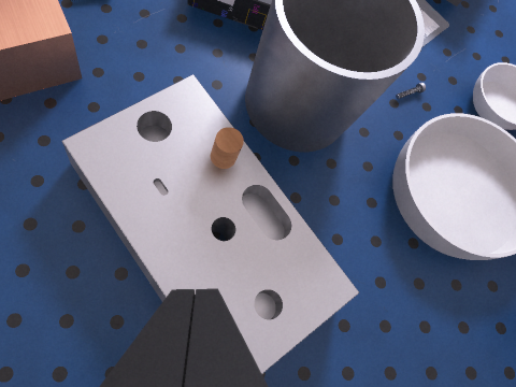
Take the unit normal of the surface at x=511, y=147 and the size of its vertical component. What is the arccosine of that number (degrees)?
86 deg

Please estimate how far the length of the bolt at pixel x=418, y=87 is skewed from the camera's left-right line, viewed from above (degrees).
27 deg

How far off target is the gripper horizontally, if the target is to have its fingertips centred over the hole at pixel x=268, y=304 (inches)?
2 in

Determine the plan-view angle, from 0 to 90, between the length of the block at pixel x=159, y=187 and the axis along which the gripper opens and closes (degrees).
55 deg

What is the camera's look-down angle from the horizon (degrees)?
66 deg

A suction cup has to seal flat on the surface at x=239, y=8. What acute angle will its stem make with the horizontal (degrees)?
0 deg

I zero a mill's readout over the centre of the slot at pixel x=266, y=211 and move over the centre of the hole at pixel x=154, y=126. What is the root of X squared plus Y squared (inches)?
3 in

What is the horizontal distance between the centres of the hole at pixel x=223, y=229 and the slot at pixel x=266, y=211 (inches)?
1 in

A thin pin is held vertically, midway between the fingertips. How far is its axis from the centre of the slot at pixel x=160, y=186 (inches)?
3 in

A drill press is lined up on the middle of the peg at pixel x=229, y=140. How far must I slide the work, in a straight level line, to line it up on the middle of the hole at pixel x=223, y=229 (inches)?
2 in

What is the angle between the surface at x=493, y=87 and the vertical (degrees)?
89 deg

